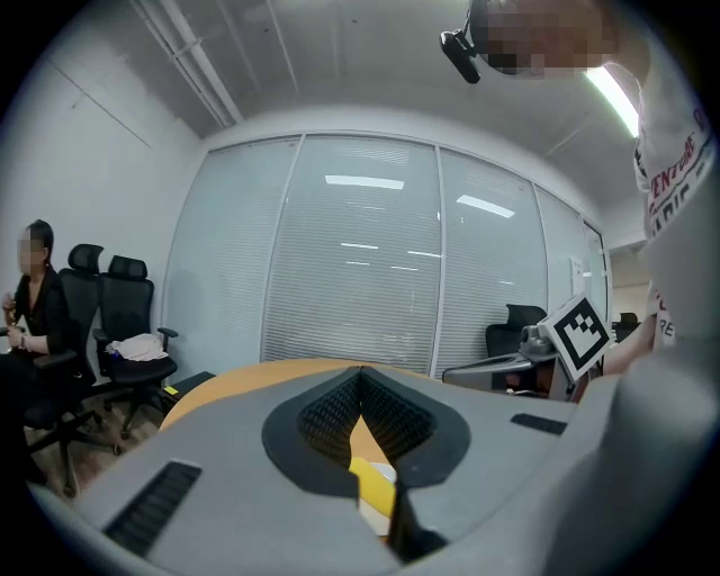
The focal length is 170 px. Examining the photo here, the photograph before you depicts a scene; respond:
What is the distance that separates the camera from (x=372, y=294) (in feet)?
3.224

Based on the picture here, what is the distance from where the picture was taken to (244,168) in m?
1.098

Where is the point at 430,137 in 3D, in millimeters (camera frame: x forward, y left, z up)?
(1102, -606, 1247)

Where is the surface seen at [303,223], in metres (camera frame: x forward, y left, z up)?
(1.034, 0.358, 0.401)

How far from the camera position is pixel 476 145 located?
3.622ft

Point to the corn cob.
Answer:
(372, 486)

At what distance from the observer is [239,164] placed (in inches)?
43.45

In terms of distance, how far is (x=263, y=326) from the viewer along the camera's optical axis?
971mm

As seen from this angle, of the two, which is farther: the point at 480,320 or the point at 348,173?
the point at 348,173

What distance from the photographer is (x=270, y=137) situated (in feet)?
3.640

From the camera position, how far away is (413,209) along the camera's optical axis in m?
1.033

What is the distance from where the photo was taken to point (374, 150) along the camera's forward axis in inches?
42.96

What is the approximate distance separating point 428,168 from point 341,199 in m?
0.704

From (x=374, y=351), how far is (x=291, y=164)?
1.439m

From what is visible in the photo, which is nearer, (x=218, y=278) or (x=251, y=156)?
(x=218, y=278)

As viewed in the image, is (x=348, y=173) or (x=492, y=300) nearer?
(x=492, y=300)

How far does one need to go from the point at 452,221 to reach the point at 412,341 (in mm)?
833

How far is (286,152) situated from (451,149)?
136.3 cm
